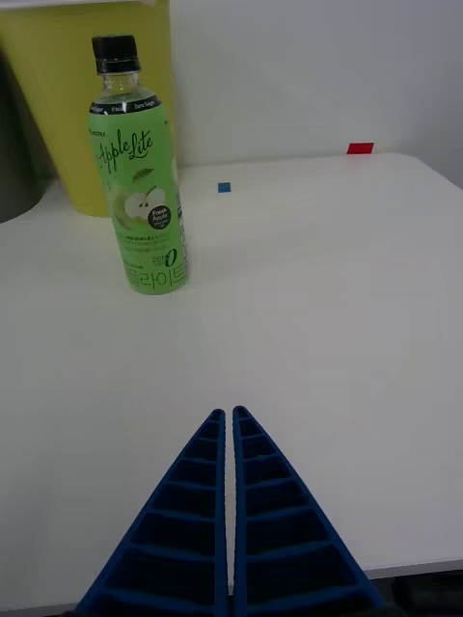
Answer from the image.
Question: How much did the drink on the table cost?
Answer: I can't tell the drink's price from the photo.

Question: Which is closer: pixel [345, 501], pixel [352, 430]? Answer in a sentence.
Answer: Depth-wise, of pixel [345, 501] and pixel [352, 430], the nearer is pixel [345, 501].

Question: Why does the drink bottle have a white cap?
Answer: Its cap is actually black.

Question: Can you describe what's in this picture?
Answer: A blue ribbed gripper points across a white table toward a green Apple Lite bottle, with a yellow container behind it and small blue and red patches near the table's far edge.

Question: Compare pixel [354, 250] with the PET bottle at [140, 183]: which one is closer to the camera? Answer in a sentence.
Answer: Weighing pixel [354, 250] against the PET bottle at [140, 183] for camera distance, the nearer is the PET bottle at [140, 183].

